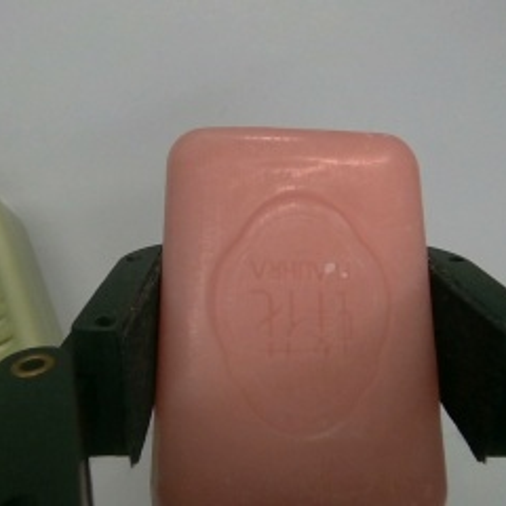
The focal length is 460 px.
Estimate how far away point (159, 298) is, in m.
0.08
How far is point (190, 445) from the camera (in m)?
0.07
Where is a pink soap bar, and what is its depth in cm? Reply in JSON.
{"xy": [298, 393], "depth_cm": 7.3}
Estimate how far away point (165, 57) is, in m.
0.26
